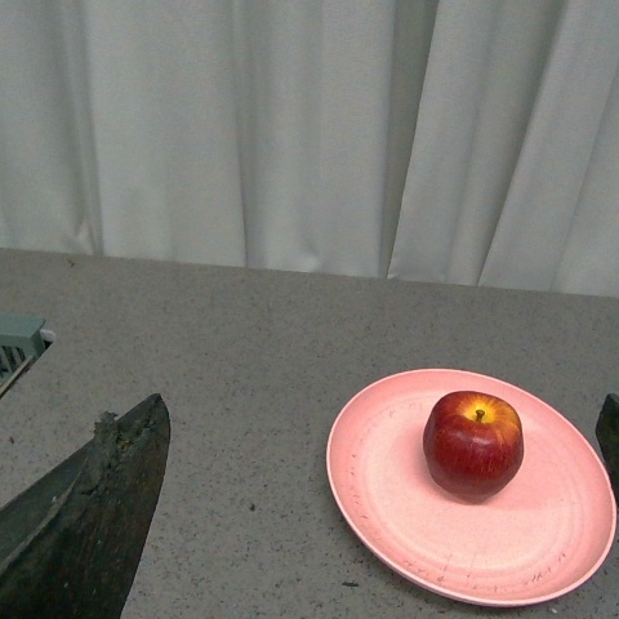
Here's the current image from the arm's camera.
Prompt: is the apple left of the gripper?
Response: No.

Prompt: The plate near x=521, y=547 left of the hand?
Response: No.

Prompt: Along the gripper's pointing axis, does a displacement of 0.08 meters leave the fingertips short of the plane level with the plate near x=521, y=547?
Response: Yes.

